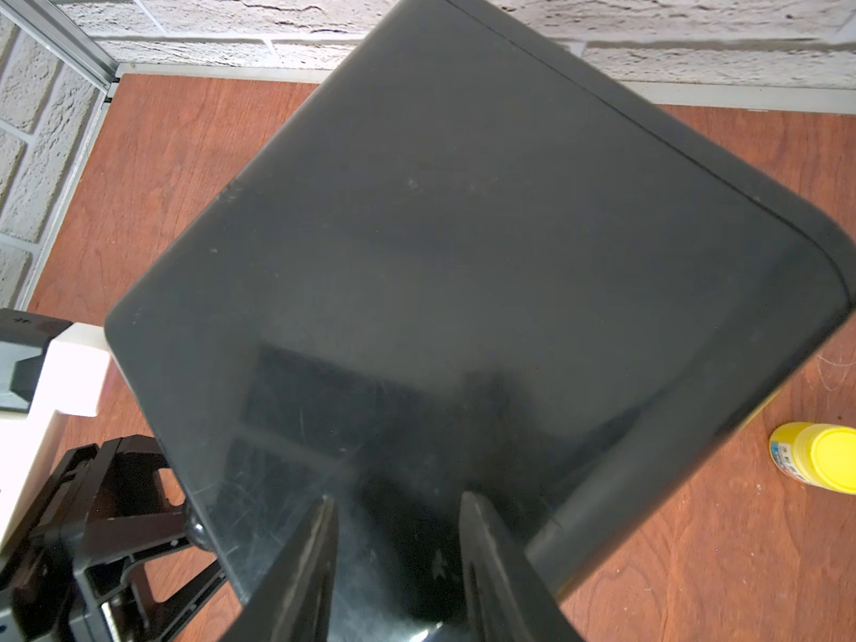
Question: how far the yellow paint can from gripper fingers
A: 16.9 centimetres B: 25.6 centimetres
Answer: B: 25.6 centimetres

